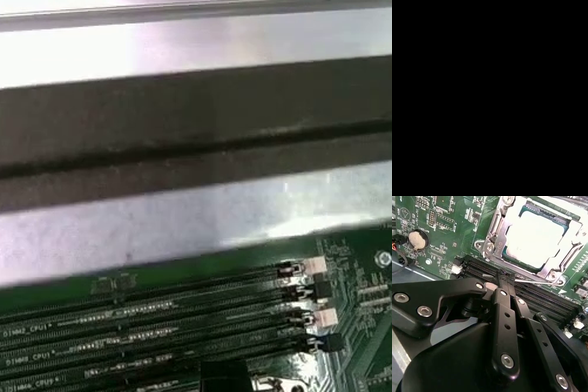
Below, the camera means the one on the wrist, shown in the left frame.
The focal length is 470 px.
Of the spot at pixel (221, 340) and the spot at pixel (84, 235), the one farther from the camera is the spot at pixel (221, 340).
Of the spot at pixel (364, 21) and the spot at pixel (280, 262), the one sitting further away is the spot at pixel (364, 21).
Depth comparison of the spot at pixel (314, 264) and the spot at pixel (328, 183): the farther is the spot at pixel (314, 264).
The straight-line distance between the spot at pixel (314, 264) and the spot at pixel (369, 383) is 6.0 centimetres.
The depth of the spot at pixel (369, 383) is 19.6 centimetres.
